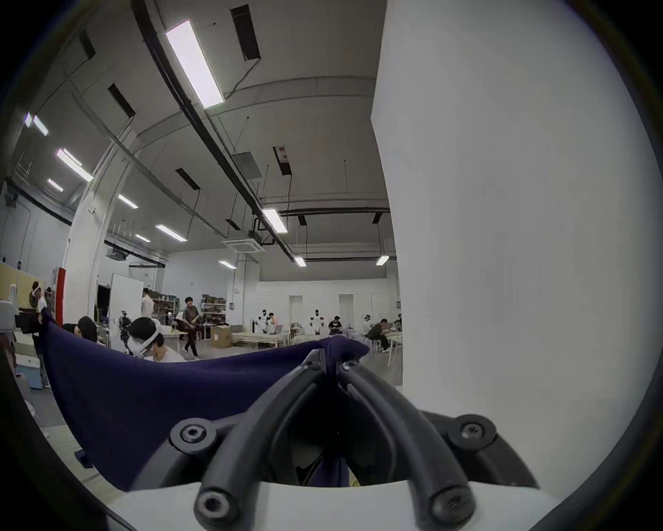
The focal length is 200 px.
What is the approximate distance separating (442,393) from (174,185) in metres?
7.944

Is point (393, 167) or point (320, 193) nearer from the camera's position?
point (393, 167)

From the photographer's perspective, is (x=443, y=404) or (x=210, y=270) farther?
(x=210, y=270)

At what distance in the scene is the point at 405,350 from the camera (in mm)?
995

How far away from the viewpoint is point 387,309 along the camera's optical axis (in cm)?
868.6

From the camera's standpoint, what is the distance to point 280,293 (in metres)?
8.707

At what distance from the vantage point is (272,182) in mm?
5679

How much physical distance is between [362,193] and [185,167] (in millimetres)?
5825

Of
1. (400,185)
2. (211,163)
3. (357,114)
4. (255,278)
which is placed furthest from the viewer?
(255,278)

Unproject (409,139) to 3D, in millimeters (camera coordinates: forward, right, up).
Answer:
(834, 401, 654)

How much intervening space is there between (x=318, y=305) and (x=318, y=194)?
4.771m

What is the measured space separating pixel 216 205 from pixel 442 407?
27.006 ft

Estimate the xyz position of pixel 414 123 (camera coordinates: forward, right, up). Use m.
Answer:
(0.743, 0.407, 0.699)

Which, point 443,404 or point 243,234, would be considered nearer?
point 443,404

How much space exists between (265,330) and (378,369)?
221.65 inches

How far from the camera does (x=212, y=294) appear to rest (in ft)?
29.245

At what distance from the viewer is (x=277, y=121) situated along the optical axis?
11.722 feet

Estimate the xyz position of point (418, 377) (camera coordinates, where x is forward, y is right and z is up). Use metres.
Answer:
(0.803, 0.422, -0.544)

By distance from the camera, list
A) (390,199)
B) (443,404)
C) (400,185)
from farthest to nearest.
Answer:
(390,199), (400,185), (443,404)

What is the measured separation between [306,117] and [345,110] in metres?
0.879

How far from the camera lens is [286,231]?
4904 mm

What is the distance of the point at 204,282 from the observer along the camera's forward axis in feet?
29.629

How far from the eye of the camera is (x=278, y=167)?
5.108 m
